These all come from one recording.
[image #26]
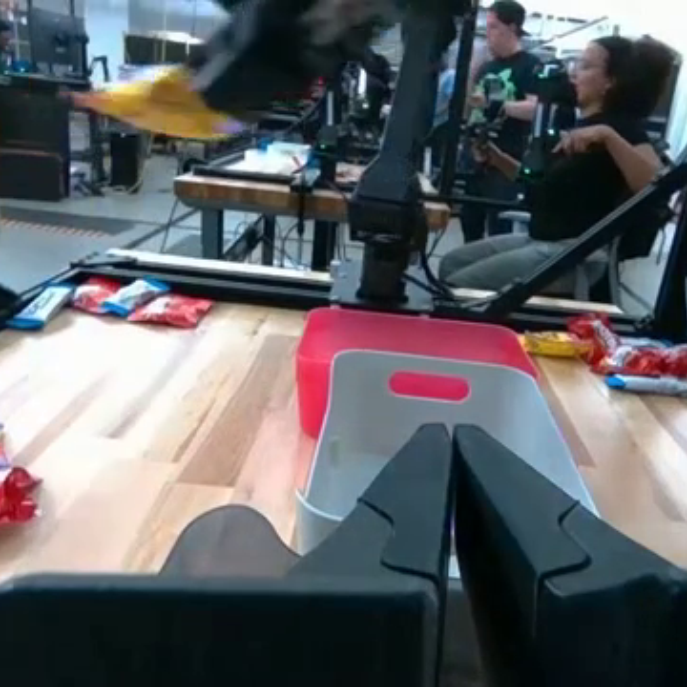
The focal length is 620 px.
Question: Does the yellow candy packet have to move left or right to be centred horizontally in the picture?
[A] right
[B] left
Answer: A

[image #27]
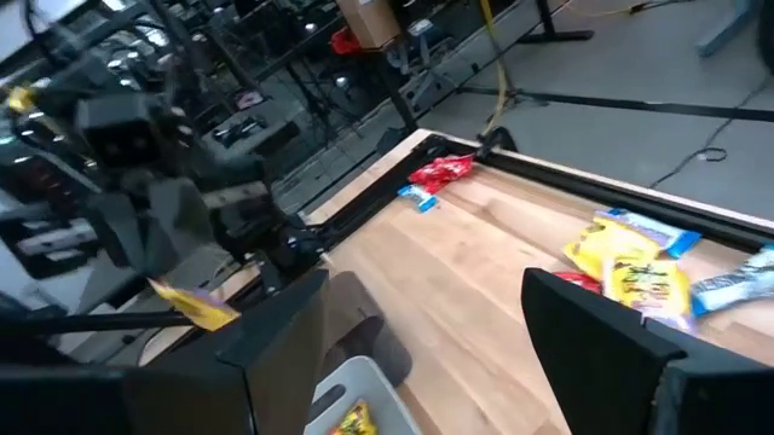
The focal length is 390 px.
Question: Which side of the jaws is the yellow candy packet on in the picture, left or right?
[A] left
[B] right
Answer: B

